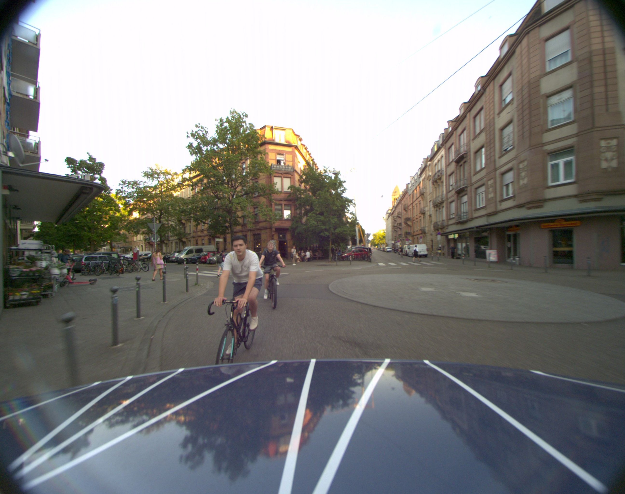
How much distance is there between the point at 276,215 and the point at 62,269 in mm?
18100

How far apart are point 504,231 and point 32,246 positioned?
26.0 meters

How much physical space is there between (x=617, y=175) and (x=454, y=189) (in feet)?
50.7

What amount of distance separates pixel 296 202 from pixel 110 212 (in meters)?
23.1

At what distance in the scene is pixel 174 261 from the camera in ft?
95.5

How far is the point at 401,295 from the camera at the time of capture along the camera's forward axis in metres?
6.78

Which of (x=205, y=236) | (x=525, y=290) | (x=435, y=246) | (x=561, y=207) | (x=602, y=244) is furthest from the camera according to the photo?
(x=205, y=236)

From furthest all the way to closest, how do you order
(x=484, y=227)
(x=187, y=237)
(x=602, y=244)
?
(x=187, y=237) > (x=484, y=227) > (x=602, y=244)

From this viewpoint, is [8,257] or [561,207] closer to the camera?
[8,257]

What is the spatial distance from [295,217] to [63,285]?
2159 centimetres

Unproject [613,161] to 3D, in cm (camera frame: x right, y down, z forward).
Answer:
(1613, -473, 1181)

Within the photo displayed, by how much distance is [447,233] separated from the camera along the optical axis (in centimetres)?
2589

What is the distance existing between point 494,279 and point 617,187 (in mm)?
9217

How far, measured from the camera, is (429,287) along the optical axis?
7676 millimetres

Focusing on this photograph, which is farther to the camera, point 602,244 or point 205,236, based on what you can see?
point 205,236

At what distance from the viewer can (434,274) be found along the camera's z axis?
12468 mm

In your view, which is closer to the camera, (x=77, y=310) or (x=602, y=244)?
(x=77, y=310)

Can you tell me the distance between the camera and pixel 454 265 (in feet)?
59.3

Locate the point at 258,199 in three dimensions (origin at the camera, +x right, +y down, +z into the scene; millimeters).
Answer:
(-7578, -6887, 30245)

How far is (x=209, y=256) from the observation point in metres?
27.3

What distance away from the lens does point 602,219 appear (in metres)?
11.9

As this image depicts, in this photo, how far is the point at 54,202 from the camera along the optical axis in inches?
326

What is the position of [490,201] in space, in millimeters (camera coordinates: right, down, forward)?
(15307, -4170, 19042)
